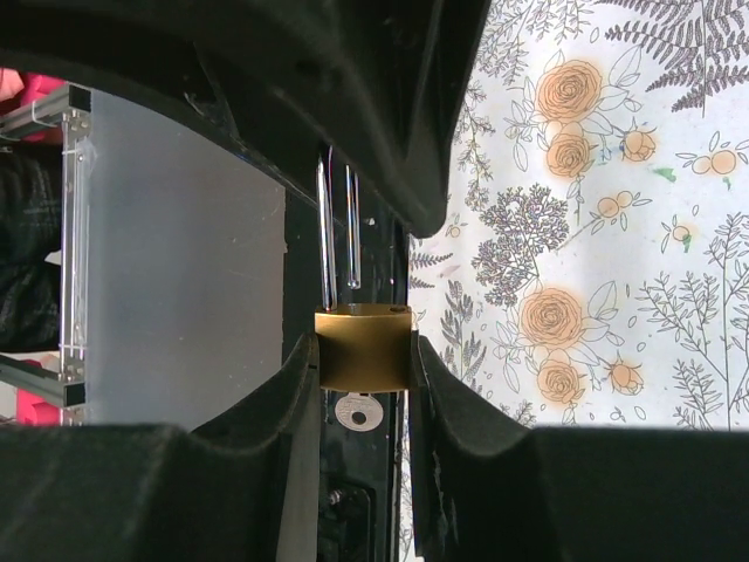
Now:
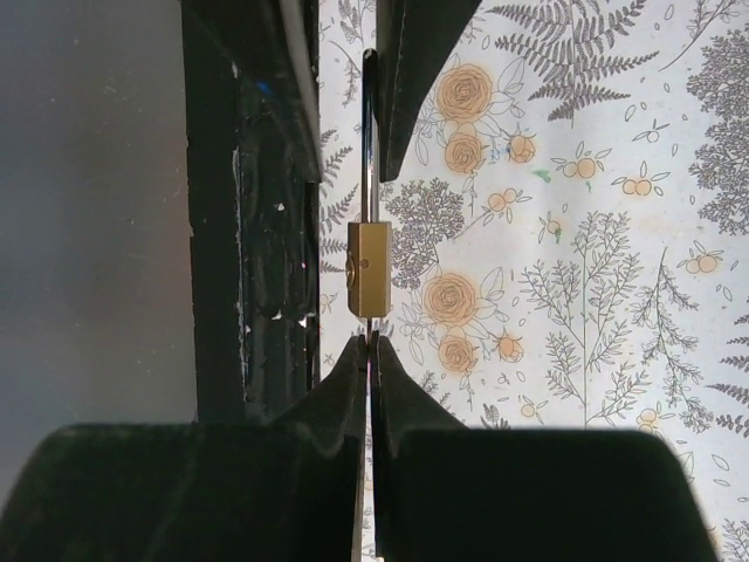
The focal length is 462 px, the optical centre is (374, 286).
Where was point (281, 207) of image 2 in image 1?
[372, 222]
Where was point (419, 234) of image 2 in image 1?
[517, 246]
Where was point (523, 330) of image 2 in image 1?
[643, 356]
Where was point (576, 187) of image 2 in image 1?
[710, 186]
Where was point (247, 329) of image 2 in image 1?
hidden
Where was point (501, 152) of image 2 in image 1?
[613, 151]
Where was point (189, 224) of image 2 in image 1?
[284, 240]
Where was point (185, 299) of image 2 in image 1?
[276, 314]
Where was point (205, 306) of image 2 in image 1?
[294, 322]
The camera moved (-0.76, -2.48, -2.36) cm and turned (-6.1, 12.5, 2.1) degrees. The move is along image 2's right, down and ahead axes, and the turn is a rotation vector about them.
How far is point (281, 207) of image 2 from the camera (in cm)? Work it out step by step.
Same point in image 1: (372, 222)
Lens distortion: small
Corrected for the turn = (372, 222) rotated by (6.1, -12.5, -2.1) degrees = (265, 170)
Disparity in y = 170 − 207 = -37 px
Pixels from centre = 170 − 286 = -116 px
Depth = (focal length × move down − pixels from centre × move ahead) ÷ disparity = (462 × (-2.48) − (-116) × (-2.36)) ÷ (-37) = (-1145.76 − 273.76) ÷ (-37) = -1419.52 ÷ (-37) = 38.4 cm
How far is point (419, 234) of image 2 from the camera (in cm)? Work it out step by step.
Same point in image 1: (517, 246)
Lens distortion: small
Corrected for the turn = (517, 246) rotated by (6.1, -12.5, -2.1) degrees = (411, 195)
Disparity in y = 195 − 234 = -39 px
Pixels from centre = 195 − 286 = -91 px
Depth = (focal length × move down − pixels from centre × move ahead) ÷ disparity = (462 × (-2.48) − (-91) × (-2.36)) ÷ (-39) = (-1145.76 − 214.76) ÷ (-39) = -1360.52 ÷ (-39) = 34.9 cm
